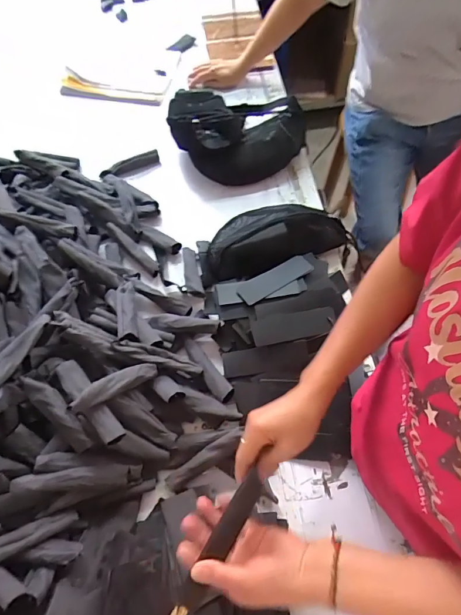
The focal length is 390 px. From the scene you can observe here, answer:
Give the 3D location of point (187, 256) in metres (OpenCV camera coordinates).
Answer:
(-0.089, -0.105, 0.847)

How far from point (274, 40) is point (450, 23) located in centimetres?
43.7

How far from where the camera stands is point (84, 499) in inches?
23.01

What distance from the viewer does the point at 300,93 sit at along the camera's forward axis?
6.260ft

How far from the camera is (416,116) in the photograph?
101.0cm

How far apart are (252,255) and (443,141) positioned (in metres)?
0.719

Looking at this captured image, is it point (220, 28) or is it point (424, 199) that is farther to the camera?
point (220, 28)

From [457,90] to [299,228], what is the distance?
627 mm

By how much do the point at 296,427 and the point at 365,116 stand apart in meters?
0.951

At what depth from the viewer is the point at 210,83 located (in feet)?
3.623

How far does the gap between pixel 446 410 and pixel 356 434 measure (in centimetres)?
32.9

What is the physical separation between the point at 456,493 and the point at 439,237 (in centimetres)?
23.1

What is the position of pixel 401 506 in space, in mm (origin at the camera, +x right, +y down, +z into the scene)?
(177, 207, 380)

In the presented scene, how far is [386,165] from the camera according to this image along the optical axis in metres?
1.093

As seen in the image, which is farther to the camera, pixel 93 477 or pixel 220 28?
pixel 220 28

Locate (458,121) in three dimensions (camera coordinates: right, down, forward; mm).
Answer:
(624, -504, 1064)

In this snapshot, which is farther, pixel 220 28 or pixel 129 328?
pixel 220 28

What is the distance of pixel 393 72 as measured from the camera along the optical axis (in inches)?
36.92

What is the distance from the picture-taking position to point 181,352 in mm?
748

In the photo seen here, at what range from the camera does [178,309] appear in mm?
791

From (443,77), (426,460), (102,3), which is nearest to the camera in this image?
(426,460)

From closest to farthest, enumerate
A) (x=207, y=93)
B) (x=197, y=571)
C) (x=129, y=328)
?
(x=197, y=571)
(x=129, y=328)
(x=207, y=93)

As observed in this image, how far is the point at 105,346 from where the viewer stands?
651 mm
